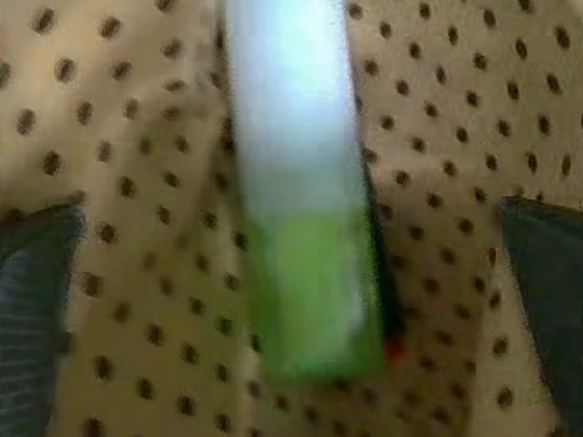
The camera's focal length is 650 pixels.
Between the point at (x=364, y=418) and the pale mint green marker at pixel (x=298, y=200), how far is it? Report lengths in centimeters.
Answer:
approx. 5.1 cm
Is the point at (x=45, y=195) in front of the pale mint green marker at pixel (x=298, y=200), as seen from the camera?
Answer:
yes
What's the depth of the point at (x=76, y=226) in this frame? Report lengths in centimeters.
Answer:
approx. 9.8 cm
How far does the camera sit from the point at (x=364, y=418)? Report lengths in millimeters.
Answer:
approx. 147 mm
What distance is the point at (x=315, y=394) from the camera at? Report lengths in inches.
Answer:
approx. 5.7 in
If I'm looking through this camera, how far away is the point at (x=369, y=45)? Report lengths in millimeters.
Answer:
approx. 150 mm
